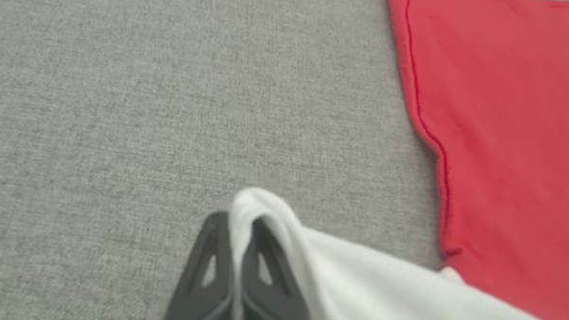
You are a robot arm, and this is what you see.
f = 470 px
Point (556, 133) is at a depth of 21.8 cm.
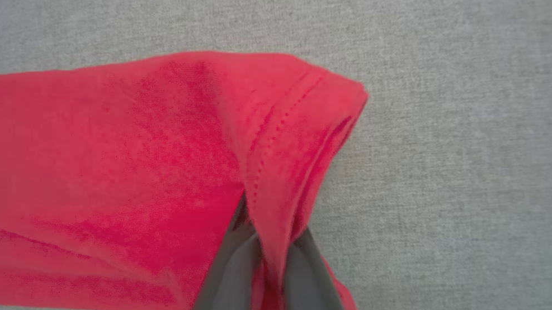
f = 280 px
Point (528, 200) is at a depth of 13.0 cm.
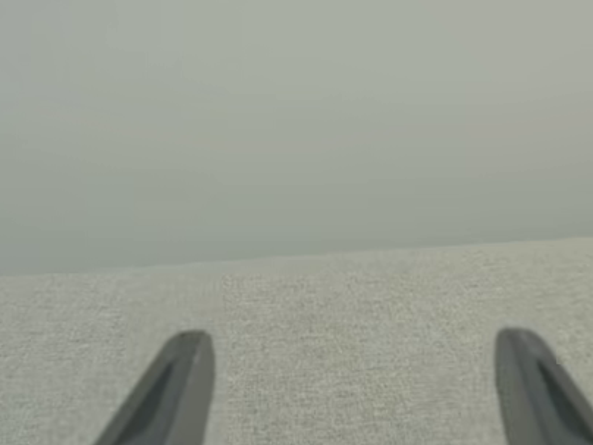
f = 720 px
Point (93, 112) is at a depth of 60.1 cm.
